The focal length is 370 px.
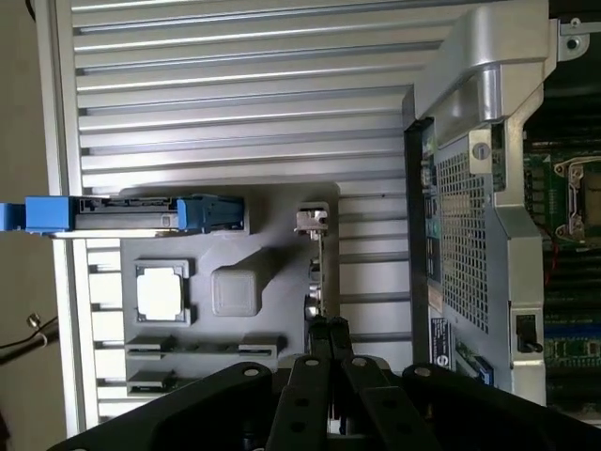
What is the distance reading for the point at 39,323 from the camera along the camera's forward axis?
0.579 metres

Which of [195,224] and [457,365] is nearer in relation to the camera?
[195,224]

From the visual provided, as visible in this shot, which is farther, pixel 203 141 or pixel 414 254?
pixel 203 141

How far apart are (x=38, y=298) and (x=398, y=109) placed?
144.0 centimetres

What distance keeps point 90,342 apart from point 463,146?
39.0 centimetres

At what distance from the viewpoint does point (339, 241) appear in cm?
35.8

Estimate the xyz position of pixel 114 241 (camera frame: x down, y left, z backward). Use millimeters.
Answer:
(12, 188, -372)

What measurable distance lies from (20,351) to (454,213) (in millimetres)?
596

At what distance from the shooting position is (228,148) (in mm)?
362

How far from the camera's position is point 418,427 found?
7.5cm

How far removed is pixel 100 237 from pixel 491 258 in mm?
223

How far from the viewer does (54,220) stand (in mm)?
208

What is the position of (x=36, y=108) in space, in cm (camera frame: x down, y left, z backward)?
(-41.5, 90.1, -125.0)

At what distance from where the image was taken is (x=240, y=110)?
36.0 cm

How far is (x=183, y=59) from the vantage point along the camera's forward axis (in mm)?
362

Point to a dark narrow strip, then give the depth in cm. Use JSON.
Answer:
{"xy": [202, 345], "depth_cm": 35.7}

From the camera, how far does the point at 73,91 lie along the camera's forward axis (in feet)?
1.208

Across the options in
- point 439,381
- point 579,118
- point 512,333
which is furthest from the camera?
point 579,118
